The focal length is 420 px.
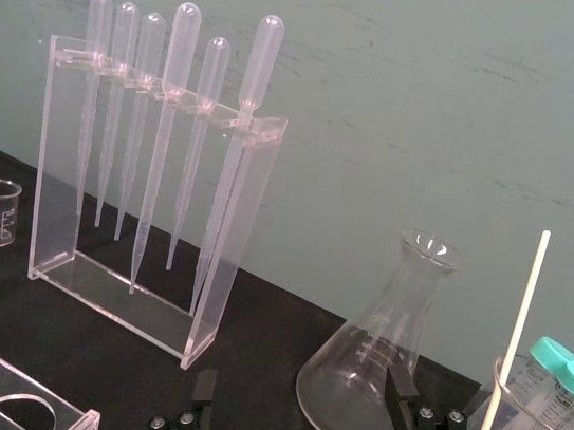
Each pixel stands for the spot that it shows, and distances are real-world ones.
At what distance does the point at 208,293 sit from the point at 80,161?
14.5 centimetres

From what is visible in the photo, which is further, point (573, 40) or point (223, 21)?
point (223, 21)

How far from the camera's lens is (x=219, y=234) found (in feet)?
0.859

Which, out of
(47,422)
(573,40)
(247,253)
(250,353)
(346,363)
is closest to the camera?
(47,422)

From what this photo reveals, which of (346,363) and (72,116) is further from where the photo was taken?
(72,116)

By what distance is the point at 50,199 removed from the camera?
1.024 feet

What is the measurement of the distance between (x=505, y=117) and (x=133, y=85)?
19.31 inches

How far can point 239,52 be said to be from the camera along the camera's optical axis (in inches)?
25.97

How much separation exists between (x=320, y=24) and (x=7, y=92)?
2.132 ft

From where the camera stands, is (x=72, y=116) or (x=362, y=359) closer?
(x=362, y=359)

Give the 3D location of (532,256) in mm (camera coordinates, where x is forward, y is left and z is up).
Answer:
(591, -348, -59)

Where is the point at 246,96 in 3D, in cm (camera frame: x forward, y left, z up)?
(24.8, 2.4, 7.0)

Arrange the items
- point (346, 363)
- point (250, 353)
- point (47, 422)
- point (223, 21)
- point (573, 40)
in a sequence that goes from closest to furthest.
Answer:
point (47, 422)
point (346, 363)
point (250, 353)
point (573, 40)
point (223, 21)

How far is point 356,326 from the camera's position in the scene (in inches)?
10.88

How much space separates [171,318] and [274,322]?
9.5 cm

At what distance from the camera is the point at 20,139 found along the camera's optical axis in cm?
85.5

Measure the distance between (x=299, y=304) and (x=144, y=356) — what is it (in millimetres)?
171

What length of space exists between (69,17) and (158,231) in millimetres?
521

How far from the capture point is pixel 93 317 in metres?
0.313

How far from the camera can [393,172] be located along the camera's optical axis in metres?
0.627

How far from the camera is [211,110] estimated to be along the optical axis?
0.256 meters

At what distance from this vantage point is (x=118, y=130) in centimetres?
66.8

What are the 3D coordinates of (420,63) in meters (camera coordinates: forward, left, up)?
(0.580, -0.181, 0.205)
